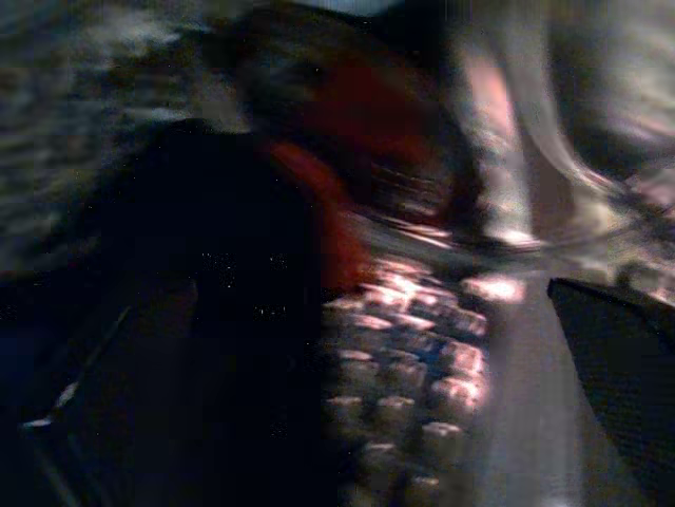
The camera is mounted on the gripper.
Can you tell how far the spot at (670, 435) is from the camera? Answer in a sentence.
The camera sees the spot at (670, 435) at a depth of 5.7 centimetres.
